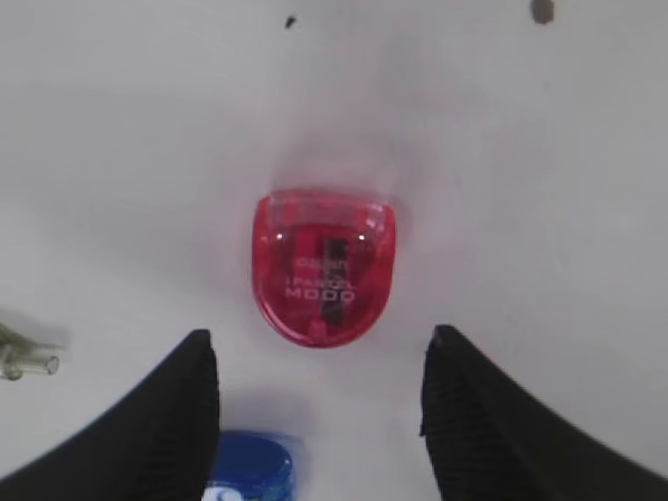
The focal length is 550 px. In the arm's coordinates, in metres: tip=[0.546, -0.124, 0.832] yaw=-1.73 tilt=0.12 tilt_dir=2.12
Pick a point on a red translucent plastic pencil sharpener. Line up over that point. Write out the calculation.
Red translucent plastic pencil sharpener: at (323, 267)
Going straight down, the gripper lands at: (322, 290)
Gap right in the image ≈ 0.000 m
Gap up in the image ≈ 0.006 m
Image right, in the arm's axes = (cos(yaw), sin(yaw)) = (cos(-1.73), sin(-1.73)) = (-0.159, -0.987)
Image up, in the arm's axes = (-sin(yaw), cos(yaw)) = (0.987, -0.159)
Move = gap right × image right + gap up × image up = 0.000 × (-0.159, -0.987) + 0.006 × (0.987, -0.159) = (0.006, -0.001) m
New position = tip + move = (0.546, -0.124) + (0.006, -0.001) = (0.552, -0.125) m
Length of the move = √(0.006² + (-0.001)²) = 0.006 m
Lined up to begin with (within 0.02 m)? 0.006 < 0.02, so yes
